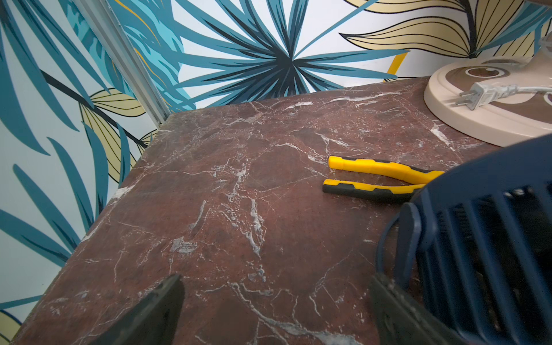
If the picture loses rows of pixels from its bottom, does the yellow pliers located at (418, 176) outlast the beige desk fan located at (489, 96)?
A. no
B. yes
A

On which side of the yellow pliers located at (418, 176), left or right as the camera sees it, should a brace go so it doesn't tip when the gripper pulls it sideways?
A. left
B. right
A

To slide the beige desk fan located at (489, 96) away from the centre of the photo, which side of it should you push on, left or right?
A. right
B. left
B

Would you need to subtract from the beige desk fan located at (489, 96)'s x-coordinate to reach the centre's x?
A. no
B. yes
B

